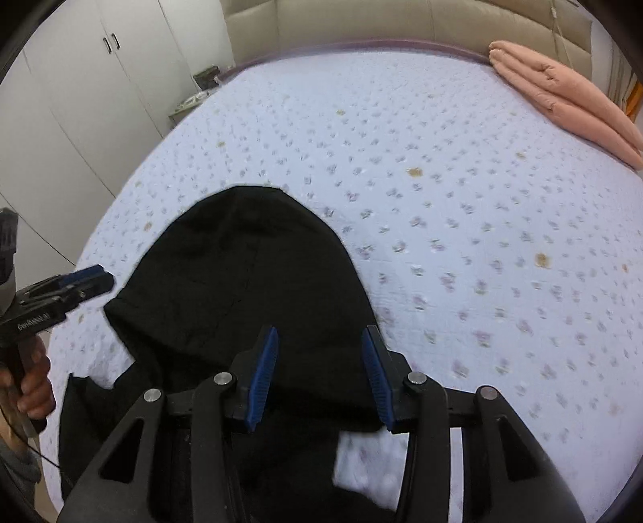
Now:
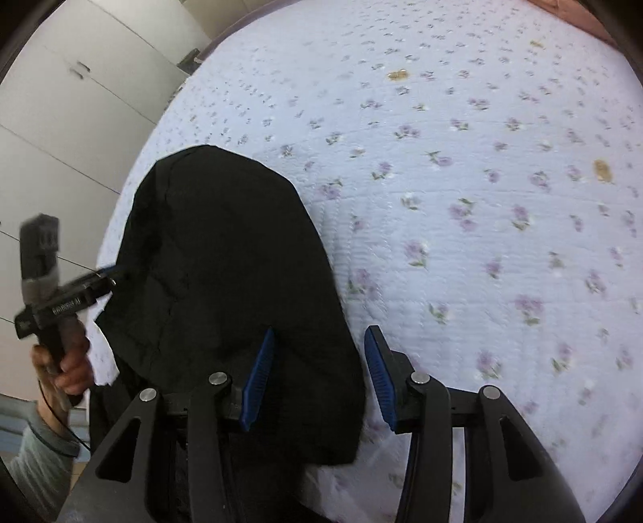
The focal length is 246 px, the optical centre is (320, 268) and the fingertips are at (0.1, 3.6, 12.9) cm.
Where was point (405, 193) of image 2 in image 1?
[415, 265]
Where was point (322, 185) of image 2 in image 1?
[358, 247]
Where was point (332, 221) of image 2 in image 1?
[366, 274]
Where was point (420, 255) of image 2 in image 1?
[422, 303]
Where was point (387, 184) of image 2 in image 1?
[403, 256]
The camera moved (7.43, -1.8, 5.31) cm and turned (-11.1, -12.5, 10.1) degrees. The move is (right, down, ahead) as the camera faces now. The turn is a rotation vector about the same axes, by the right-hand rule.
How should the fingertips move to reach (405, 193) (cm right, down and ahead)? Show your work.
Same point in image 1: (415, 265)
Lens distortion: small
With the camera's turn undone = (415, 265) rotated by (11.1, 12.5, -10.1) degrees = (481, 189)
Parallax in x = 481 - 405 = 76 px
Pixels from centre = 481 - 320 = 161 px
Depth = (focal length * move right - pixels from centre * move ahead) / parallax = (246 * 7.43 - 161 * 5.31) / 76 = (1827.78 - 854.91) / 76 = 972.87 / 76 = 12.8 cm
Right of the camera ~ 4.8 cm
Down from the camera ~ -4.2 cm
Offset = (right, down, depth) - fingertips = (4.8, -4.2, 12.8) - (0.1, 3.6, 12.9) = (4.7, -7.8, -0.1) cm
Between the fingers? no
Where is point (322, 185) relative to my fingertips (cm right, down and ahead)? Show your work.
Same point in image 1: (358, 247)
Lens distortion: small
With the camera's turn undone = (358, 247) rotated by (11.1, 12.5, -10.1) degrees = (409, 183)
Parallax in x = 409 - 322 = 87 px
Pixels from centre = 409 - 320 = 89 px
Depth = (focal length * move right - pixels from centre * move ahead) / parallax = (246 * 7.43 - 89 * 5.31) / 87 = (1827.78 - 472.59) / 87 = 1355.19 / 87 = 15.6 cm
Right of the camera ~ 0.1 cm
Down from the camera ~ -5.5 cm
Offset = (right, down, depth) - fingertips = (0.1, -5.5, 15.6) - (0.1, 3.6, 12.9) = (0.0, -9.1, 2.7) cm
Between the fingers? no
